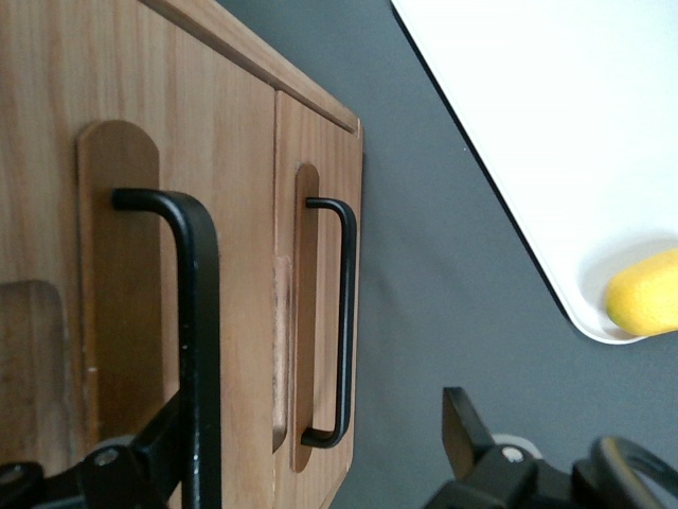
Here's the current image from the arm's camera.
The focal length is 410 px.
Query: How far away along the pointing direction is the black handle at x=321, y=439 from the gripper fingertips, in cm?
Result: 11 centimetres
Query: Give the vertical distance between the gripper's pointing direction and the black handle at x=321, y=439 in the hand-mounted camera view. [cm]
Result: 9 centimetres down
